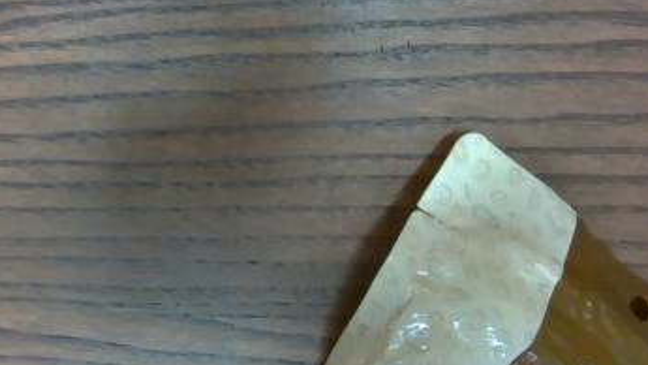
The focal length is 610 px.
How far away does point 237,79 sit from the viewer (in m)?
0.171

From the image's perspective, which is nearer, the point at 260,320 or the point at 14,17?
the point at 14,17

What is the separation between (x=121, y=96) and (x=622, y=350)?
157 mm

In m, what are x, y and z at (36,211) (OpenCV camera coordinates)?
(-0.085, 0.009, 0.173)

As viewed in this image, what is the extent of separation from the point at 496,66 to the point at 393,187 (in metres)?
0.044

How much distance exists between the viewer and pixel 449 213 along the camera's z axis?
16.5cm

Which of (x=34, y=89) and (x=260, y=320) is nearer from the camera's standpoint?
(x=34, y=89)

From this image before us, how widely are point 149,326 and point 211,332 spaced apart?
1.9cm

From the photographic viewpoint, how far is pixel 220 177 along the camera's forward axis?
17.6cm

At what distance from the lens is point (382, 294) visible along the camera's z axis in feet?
0.542

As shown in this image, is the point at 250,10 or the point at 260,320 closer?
the point at 250,10

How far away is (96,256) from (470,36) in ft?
0.413

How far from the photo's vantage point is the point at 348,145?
178 mm

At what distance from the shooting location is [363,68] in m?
0.173

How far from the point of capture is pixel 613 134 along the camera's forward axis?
184 mm

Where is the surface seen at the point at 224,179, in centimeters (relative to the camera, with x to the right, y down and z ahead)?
(-2.9, -0.1, 17.6)

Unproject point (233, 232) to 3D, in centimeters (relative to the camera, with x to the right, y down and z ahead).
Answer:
(-2.7, 1.5, 18.0)

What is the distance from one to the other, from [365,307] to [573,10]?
0.330ft

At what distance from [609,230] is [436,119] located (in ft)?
0.211

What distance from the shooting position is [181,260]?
0.593 feet

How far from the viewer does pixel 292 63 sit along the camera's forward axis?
6.73 inches
